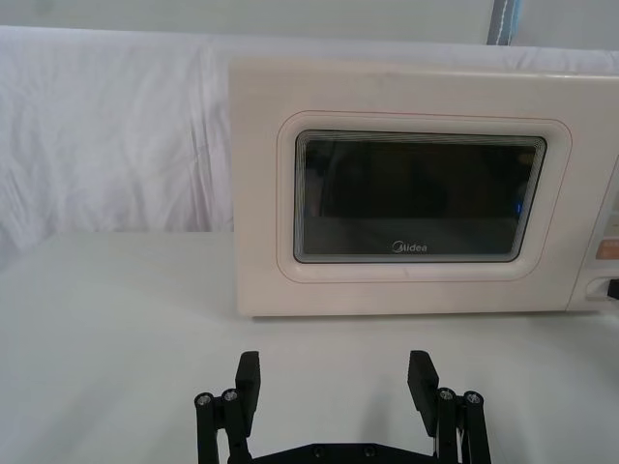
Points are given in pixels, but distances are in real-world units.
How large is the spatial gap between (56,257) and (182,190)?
222 mm

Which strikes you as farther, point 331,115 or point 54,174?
point 54,174

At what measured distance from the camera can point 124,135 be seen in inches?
25.13

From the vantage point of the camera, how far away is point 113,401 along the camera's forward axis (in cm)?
30.9

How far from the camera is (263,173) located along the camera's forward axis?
0.33 m

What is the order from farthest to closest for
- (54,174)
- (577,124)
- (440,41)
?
1. (440,41)
2. (54,174)
3. (577,124)

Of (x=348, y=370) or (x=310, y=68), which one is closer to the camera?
(x=310, y=68)

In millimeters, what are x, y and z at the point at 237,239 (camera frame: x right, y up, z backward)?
(-68, -6, -350)

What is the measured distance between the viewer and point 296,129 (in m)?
0.32

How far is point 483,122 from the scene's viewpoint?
326 mm

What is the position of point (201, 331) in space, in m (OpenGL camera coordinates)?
(-0.114, -0.101, -0.394)

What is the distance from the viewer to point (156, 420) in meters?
0.29

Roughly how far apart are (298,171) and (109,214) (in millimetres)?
496

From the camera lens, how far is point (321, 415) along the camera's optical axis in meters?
0.30

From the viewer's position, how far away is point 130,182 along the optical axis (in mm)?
667

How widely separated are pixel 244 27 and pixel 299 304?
0.69 m

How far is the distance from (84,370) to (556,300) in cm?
47.2

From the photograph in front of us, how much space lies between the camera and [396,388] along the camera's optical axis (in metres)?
0.32

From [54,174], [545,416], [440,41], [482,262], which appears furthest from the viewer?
[440,41]

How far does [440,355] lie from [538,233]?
0.15 meters

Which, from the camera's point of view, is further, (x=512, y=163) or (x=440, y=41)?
(x=440, y=41)

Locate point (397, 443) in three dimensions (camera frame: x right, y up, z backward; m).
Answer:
(0.062, -0.152, -0.275)

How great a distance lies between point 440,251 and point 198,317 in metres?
0.26
